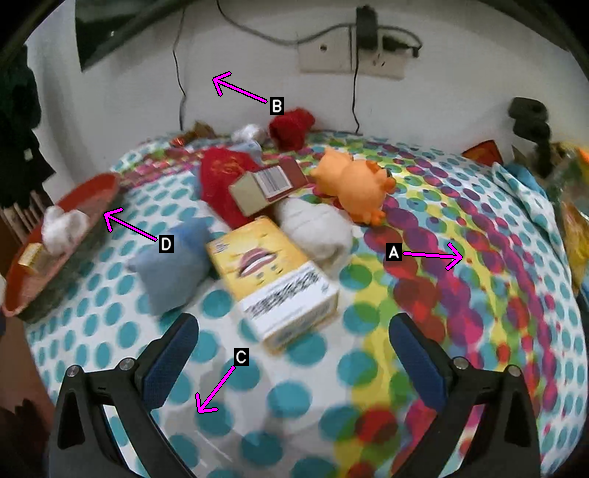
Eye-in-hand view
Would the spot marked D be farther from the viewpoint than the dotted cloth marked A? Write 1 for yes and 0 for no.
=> 1
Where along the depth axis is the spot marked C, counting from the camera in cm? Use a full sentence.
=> The spot marked C is at a depth of 10.4 centimetres.
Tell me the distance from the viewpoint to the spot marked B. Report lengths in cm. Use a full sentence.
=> Along the camera's viewing axis, the spot marked B is 33.0 centimetres out.
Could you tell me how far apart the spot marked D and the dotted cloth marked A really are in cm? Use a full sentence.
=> As the crow flies, the spot marked D to the dotted cloth marked A is 40.4 centimetres.
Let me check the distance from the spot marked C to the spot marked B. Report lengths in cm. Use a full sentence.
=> The 3D distance between the spot marked C and the spot marked B comes to 49.8 centimetres.
